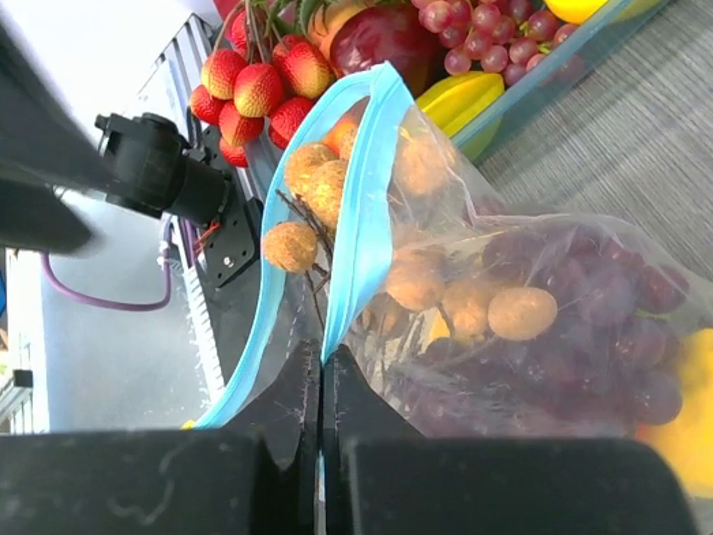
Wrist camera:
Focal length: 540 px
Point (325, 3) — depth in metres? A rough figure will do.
0.40 m
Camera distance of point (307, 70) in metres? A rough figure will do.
0.40 m
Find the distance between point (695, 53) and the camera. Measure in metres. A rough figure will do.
0.33 m
